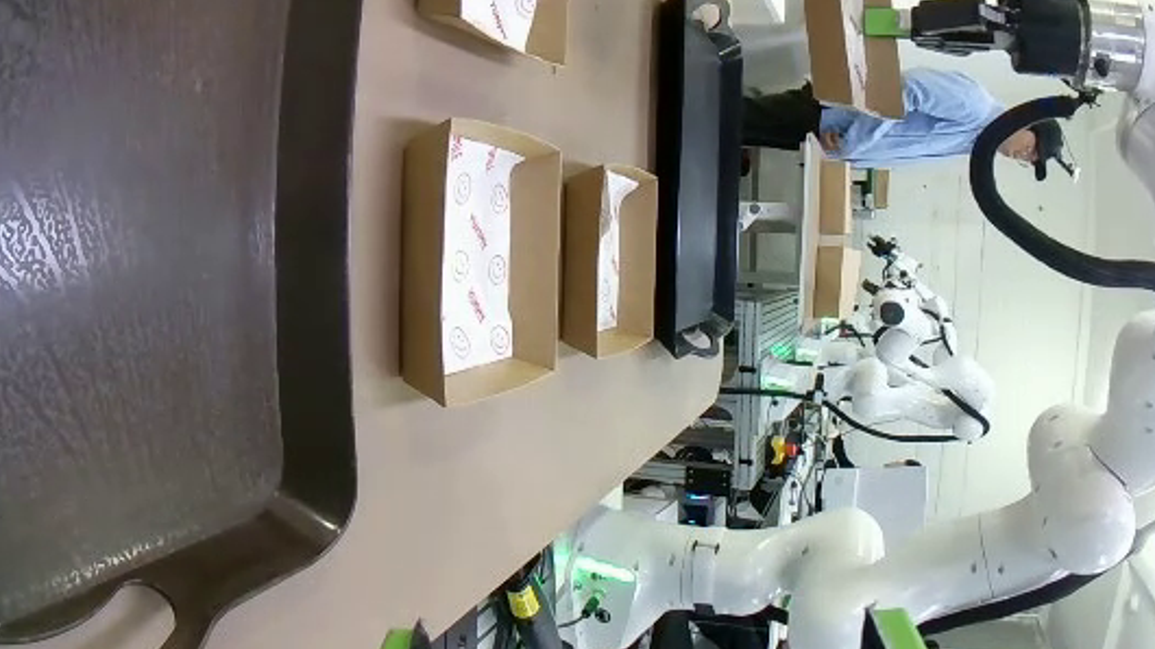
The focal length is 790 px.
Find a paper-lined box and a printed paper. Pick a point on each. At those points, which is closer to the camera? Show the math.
Paper-lined box: pixel (602, 207), depth: about 57.3 cm
Printed paper: pixel (476, 325), depth: about 45.6 cm
Comparison: 45.6 < 57.3
Closer: printed paper
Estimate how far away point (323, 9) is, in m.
0.28
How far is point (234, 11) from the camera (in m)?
0.25
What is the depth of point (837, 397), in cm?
298.7
